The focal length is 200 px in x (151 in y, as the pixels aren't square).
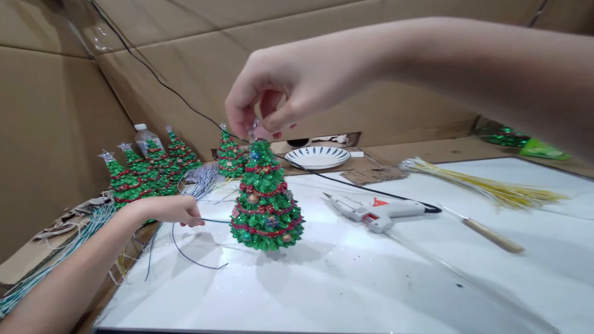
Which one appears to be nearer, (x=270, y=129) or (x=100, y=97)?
(x=270, y=129)

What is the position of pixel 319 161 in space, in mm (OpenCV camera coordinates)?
(61, -19, 625)

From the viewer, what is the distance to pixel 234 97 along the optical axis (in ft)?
0.488

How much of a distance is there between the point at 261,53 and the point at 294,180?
42.9 centimetres

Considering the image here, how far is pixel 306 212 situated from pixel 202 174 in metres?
0.332

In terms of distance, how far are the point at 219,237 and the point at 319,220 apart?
187 mm

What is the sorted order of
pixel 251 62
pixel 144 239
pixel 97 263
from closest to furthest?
1. pixel 251 62
2. pixel 97 263
3. pixel 144 239

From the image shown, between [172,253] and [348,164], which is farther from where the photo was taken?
[348,164]

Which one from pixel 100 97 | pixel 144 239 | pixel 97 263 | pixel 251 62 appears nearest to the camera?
pixel 251 62

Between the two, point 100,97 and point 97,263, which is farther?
point 100,97

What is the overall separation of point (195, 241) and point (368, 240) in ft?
0.937

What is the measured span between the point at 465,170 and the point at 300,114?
654mm

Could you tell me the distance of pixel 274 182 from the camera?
20.8 centimetres

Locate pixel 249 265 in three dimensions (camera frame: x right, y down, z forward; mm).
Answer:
(-67, 192, 264)

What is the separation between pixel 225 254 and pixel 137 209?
0.167 metres

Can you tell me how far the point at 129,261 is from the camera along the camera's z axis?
250 millimetres

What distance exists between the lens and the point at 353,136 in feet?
2.363

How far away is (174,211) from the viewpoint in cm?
24.2

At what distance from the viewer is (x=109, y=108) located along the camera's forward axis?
1.531 ft

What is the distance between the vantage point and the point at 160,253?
275 millimetres

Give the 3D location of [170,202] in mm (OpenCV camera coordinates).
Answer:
(-174, 64, 239)

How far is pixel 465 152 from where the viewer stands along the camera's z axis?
0.640 metres

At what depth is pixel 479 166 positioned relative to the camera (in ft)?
2.177
